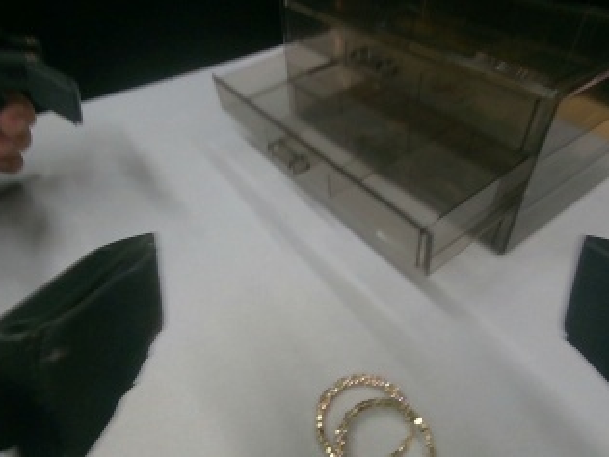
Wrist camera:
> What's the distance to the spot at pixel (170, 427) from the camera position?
Approximately 19.4 centimeters.
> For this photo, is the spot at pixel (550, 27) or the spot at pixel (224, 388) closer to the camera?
The spot at pixel (224, 388) is nearer.
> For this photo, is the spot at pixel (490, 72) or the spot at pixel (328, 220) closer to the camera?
The nearer one is the spot at pixel (490, 72).
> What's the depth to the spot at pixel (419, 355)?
The depth is 21.1 centimeters.
